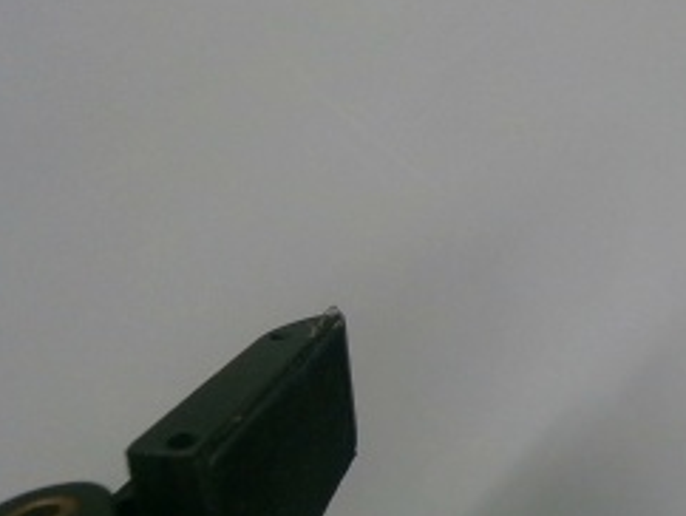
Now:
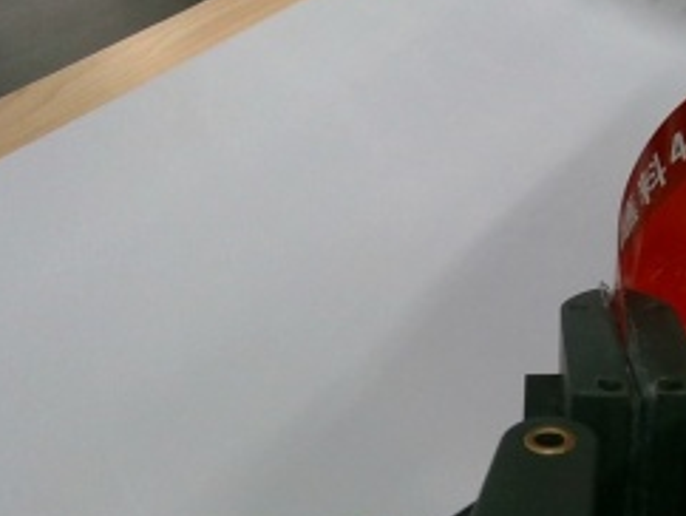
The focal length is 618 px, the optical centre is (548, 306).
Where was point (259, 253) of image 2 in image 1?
out of view
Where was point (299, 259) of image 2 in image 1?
out of view
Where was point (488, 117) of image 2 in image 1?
out of view
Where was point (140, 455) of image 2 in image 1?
[288, 35]
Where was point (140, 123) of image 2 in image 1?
out of view
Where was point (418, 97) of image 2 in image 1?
out of view
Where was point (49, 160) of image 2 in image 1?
out of view
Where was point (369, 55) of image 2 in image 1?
out of view
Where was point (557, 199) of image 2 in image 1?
out of view
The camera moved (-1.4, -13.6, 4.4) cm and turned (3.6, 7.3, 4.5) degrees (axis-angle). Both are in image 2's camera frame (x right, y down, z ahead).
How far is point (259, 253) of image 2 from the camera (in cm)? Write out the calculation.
Match in image 1: out of view, so can't triangulate
Estimated depth ~ 25.4 cm
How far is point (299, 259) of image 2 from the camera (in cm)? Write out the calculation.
Match in image 1: out of view, so can't triangulate
Estimated depth ~ 25.2 cm
